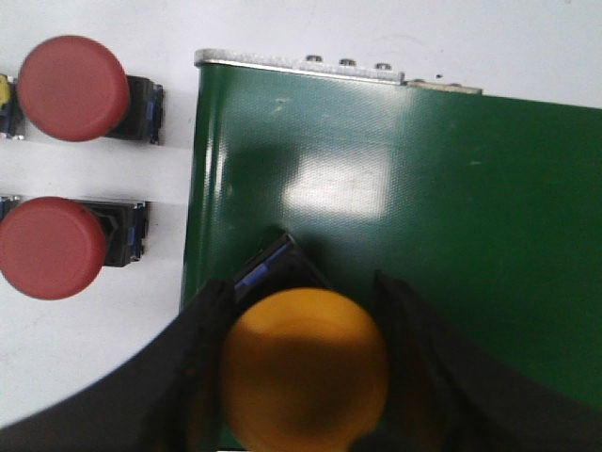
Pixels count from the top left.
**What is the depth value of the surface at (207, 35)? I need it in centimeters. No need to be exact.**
The camera is 24 centimeters from the surface at (207, 35).

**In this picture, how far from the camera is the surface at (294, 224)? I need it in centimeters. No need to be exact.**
Looks like 18 centimeters.

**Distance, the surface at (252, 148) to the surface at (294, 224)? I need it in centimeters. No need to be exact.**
Close to 3 centimeters.

